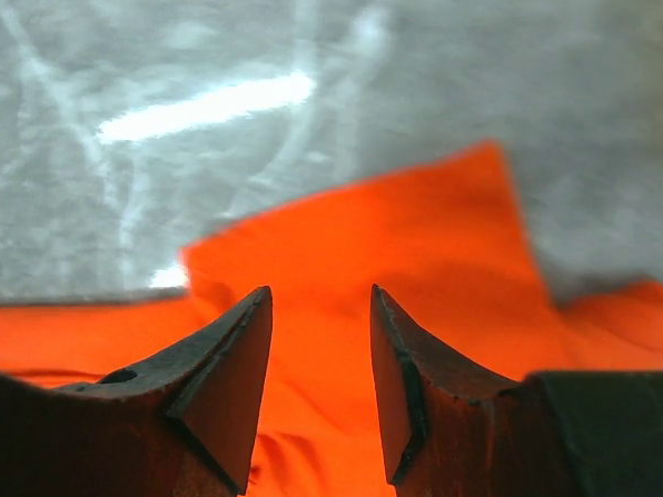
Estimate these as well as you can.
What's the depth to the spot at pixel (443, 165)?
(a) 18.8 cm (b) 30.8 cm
a
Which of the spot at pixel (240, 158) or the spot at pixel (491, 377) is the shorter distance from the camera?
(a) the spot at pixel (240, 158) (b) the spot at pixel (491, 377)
b
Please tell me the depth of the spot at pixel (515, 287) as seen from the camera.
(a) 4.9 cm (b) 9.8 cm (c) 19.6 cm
c
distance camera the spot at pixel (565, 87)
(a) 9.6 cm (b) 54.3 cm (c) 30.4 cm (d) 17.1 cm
d
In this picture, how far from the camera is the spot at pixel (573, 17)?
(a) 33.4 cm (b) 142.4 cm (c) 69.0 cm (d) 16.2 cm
d
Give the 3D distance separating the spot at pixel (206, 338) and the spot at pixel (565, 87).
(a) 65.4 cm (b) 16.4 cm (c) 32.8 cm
b
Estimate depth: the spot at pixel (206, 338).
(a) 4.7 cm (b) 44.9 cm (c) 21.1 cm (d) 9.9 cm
d
